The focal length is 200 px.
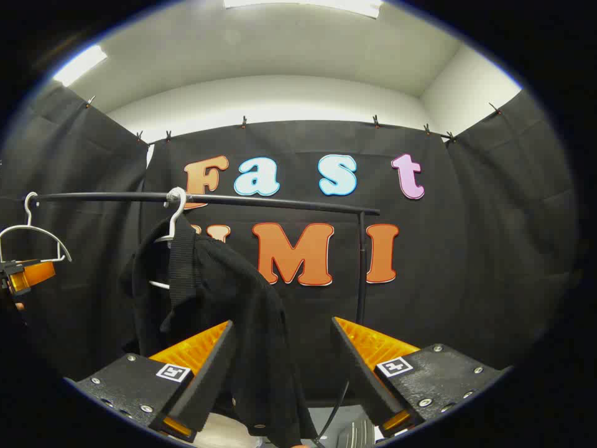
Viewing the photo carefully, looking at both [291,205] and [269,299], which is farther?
[291,205]

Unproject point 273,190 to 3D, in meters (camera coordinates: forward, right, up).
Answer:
(1.005, -0.127, 0.195)

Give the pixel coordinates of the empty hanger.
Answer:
(30, 236)

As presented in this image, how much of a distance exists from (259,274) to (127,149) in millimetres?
1497

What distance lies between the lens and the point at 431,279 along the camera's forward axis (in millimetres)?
853

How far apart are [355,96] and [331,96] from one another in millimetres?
200

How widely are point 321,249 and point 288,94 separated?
135.3cm

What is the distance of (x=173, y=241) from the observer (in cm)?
25.0

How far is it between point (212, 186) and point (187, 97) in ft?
4.65

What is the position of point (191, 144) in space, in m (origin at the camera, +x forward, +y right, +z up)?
(1.151, -0.734, 0.644)

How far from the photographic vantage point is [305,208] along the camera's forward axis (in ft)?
1.43

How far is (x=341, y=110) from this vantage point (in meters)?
1.21

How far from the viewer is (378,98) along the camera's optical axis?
1.24 meters

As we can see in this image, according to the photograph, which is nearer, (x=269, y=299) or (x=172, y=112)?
(x=269, y=299)

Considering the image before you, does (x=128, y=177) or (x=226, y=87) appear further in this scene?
(x=226, y=87)

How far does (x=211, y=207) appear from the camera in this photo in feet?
3.26

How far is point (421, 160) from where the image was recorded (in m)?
0.99

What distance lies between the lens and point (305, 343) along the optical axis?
83.5 cm
